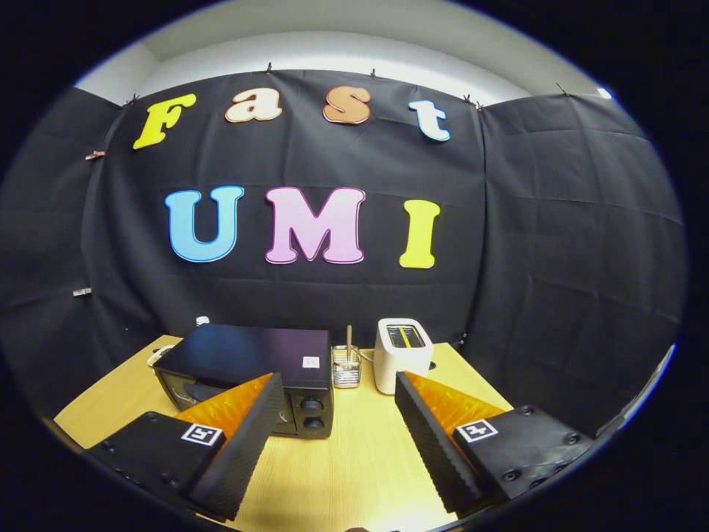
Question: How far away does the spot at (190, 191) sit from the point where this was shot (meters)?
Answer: Around 0.731 m.

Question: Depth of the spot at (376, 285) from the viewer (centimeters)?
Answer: Around 95.1 cm.

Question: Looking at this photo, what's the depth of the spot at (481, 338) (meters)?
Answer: Around 1.063 m.

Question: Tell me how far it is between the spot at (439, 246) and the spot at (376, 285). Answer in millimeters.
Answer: Around 337 mm.

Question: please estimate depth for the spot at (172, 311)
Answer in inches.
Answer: Around 30.3 in.

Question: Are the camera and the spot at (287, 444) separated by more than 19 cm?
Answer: Yes.

